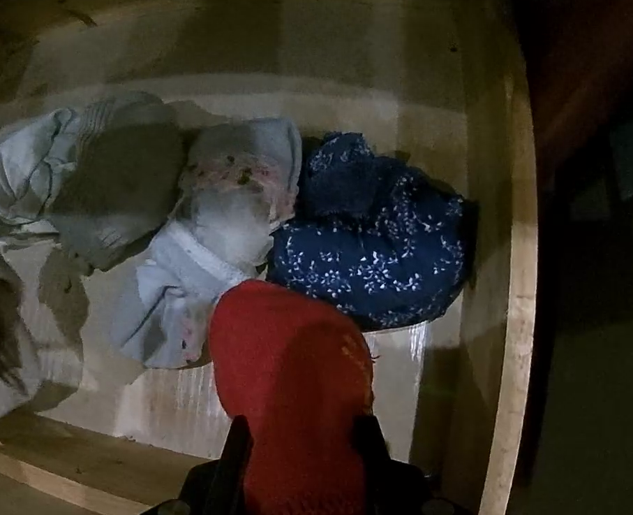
Query: Depth order question: does pixel 408,172 come after pixel 382,40 going away from the camera? (Y/N)
Result: N
Query: Pixel 284,263 or pixel 1,226, which one's closer?
Result: pixel 284,263
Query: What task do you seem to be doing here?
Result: You seem to be putting rolled-up clothing into a drawer or taking it out.
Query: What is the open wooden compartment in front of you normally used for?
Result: Storing things such as clothes
Query: Is it the drawer at 507,300 or pixel 110,89 that's farther from the camera?
Result: pixel 110,89
Query: How much distance separates the camera from pixel 487,139, in mm? A rough figure will do. Say it as you would aloud.
Result: one hundred sixty-eight millimetres
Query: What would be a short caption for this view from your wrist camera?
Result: Gripper holding red cloth over a wooden drawer
